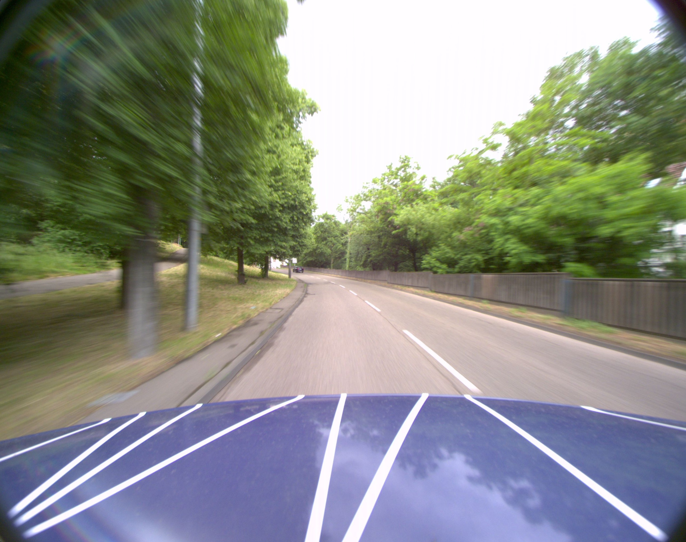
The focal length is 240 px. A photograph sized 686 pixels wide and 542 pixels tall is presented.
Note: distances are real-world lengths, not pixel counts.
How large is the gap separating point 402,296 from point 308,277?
2905 centimetres

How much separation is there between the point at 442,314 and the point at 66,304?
43.1ft

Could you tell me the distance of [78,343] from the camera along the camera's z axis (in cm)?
483

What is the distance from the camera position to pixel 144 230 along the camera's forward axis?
3749mm

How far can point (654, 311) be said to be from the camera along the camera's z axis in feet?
13.9

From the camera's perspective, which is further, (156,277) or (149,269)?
(156,277)

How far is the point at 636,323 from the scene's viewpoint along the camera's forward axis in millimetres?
4450

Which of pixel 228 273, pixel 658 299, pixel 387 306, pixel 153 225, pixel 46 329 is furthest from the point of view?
pixel 228 273

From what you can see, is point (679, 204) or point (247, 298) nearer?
point (679, 204)

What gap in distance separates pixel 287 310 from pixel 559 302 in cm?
867

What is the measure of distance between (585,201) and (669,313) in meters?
3.72

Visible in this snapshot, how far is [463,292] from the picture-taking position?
10.5 metres

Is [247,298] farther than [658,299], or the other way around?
[247,298]

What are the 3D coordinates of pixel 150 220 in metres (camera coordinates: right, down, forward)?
(-2.58, -0.71, 3.21)

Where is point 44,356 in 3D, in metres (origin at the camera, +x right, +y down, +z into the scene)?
(-5.15, 1.42, 4.14)

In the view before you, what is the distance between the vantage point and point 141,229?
3.72m

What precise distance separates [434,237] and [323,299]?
9.08 meters

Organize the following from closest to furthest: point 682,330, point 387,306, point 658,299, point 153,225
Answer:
point 153,225, point 682,330, point 658,299, point 387,306

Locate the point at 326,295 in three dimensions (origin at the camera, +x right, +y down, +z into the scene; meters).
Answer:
(-1.14, 1.46, 15.84)

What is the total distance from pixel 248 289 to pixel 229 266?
2074cm

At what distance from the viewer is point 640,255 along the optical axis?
6.71 metres

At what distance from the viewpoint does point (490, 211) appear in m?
10.1

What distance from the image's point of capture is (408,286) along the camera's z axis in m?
17.1
